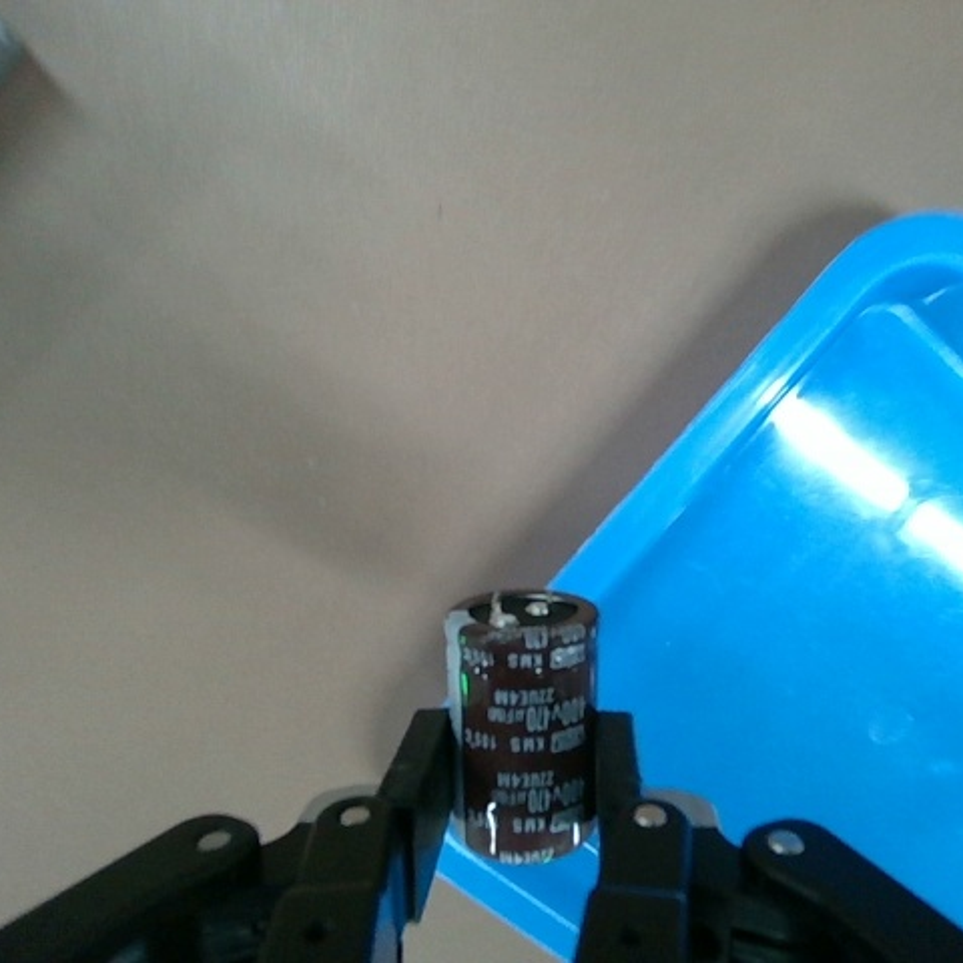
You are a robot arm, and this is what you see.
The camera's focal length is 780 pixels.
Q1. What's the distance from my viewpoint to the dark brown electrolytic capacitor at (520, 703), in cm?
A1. 14.3 centimetres or so.

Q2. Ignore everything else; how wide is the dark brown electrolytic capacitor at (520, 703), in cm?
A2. I'd put it at 2.6 centimetres.

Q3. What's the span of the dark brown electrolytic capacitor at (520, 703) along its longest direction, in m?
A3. I'd say 0.051 metres.

